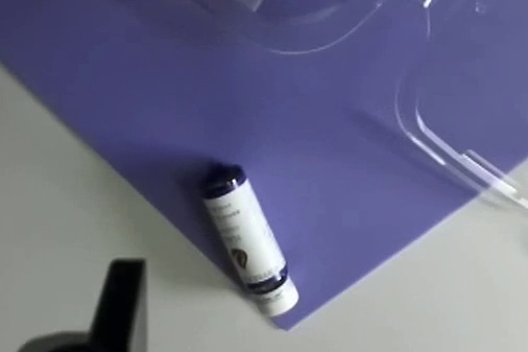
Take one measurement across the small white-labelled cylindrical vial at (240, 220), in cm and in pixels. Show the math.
Actual size ≈ 8.2 cm
Edges: (215, 167), (283, 313)
Size in the image = sqrt((283 - 215)^2 + (313 - 167)^2) = 161 px
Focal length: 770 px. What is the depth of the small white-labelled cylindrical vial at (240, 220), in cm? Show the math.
Distance = focal length * actual size / size in the image = 770 * 8.2 / 161 = 39.2 cm
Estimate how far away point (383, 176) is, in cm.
37.5
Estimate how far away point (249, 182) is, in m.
0.385
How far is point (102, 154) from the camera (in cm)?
38.8
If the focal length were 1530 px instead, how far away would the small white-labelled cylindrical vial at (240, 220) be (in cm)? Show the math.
Distance = focal length * actual size / size in the image = 1530 * 8.2 / 161 = 77.9 cm
